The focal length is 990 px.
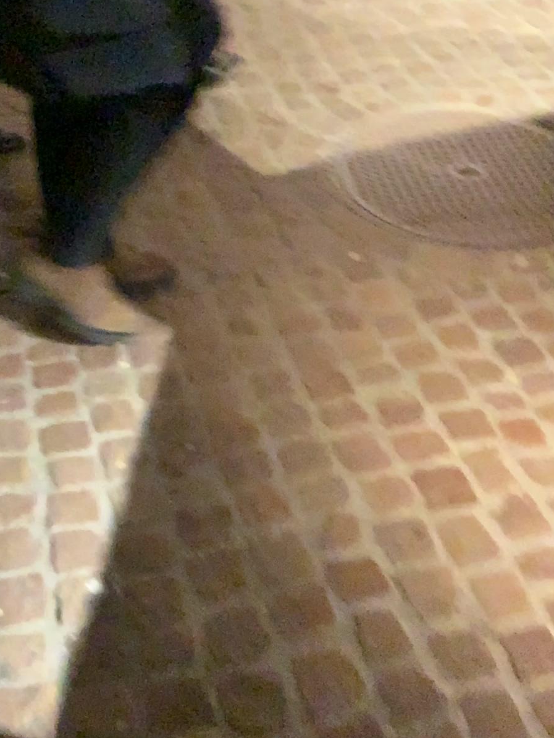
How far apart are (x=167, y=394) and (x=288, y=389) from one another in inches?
9.6

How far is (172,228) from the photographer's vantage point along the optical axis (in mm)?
2411

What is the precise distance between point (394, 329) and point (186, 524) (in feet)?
2.33

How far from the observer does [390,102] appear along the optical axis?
3036mm

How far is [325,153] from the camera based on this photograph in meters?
2.77

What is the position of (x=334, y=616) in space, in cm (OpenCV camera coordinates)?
(9, 40, 160)

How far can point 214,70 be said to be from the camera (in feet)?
5.40

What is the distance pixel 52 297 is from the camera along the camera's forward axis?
212 cm

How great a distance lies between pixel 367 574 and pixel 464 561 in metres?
0.17

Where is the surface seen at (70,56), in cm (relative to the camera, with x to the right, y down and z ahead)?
(-33, -50, 156)

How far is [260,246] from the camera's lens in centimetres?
239

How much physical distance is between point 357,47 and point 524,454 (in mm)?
1879

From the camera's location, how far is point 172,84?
1610 millimetres

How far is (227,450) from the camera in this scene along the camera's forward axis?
6.13ft

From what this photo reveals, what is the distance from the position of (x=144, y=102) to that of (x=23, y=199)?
35.2 inches

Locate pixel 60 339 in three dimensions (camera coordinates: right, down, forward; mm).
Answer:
(-457, -64, 2071)

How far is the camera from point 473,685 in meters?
1.52

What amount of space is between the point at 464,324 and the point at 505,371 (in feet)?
0.54
